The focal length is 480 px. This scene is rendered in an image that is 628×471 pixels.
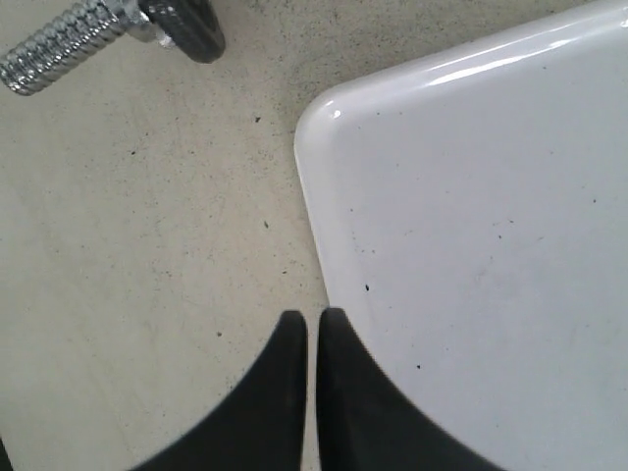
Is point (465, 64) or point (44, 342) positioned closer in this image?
point (465, 64)

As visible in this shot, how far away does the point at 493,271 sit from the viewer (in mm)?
244

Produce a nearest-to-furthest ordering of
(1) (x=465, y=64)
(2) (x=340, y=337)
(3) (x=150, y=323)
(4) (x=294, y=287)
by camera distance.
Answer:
(2) (x=340, y=337)
(1) (x=465, y=64)
(4) (x=294, y=287)
(3) (x=150, y=323)

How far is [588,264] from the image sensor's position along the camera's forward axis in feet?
0.77

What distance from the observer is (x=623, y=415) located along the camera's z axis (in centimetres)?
22.8

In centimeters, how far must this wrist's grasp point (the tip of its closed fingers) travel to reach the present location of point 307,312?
15.1

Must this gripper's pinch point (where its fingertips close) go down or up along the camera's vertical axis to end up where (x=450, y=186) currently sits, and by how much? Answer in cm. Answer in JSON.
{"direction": "up", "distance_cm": 4.6}

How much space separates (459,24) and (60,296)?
286 mm

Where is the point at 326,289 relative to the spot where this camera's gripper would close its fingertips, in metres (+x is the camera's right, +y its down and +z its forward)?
(0.008, 0.009, 0.141)

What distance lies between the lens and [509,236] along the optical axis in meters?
0.24

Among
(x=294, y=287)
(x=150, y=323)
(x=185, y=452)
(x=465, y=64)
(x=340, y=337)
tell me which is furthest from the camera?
(x=150, y=323)

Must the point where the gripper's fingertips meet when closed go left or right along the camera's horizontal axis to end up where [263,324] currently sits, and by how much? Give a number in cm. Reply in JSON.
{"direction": "left", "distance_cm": 2.7}

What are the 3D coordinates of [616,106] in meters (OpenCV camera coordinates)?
(0.144, -0.051, 0.232)

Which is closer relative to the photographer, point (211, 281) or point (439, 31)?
point (439, 31)

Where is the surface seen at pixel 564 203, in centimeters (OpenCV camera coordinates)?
(12.2, -0.5, 23.6)

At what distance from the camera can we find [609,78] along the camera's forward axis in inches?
9.15

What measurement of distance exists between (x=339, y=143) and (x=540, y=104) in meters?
0.10

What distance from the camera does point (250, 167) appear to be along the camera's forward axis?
27.9 cm

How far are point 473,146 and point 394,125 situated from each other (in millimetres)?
42

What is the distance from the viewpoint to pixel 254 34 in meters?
0.28

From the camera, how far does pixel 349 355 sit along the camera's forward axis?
0.304 feet

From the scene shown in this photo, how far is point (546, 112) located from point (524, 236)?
6.2 cm

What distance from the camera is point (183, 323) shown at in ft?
0.94

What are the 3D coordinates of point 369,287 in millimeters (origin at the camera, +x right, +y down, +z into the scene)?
(30, 39, 259)

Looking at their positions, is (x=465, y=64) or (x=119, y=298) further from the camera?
(x=119, y=298)

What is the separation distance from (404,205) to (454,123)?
0.05 metres

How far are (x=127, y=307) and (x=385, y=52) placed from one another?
8.38 inches
